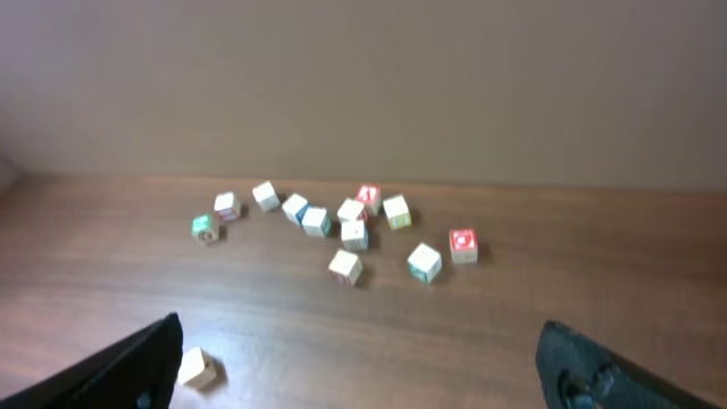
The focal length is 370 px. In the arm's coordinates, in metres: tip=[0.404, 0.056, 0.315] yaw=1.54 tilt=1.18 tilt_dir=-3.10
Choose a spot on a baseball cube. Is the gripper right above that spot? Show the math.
Baseball cube: pixel (425, 259)
Going straight down, the gripper lands: below the picture
Offset right in the picture ≈ 0.025 m
Offset up in the picture ≈ 0.215 m
Picture right, in the arm's axes = (cos(yaw), sin(yaw)) = (cos(1.54), sin(1.54)) = (0.031, 1.000)
Picture up, in the arm's axes = (-sin(yaw), cos(yaw)) = (-1.000, 0.031)
Move = offset right · picture right + offset up · picture up = 0.025 · (0.031, 1.000) + 0.215 · (-1.000, 0.031) = (-0.214, 0.032) m
Target = tip + move = (0.404, 0.056) + (-0.214, 0.032) = (0.190, 0.088) m
Distance to move = √((-0.214)² + 0.032²) = 0.216 m
Lined up (within 0.02 m)? 0.216 ≥ 0.02, so no
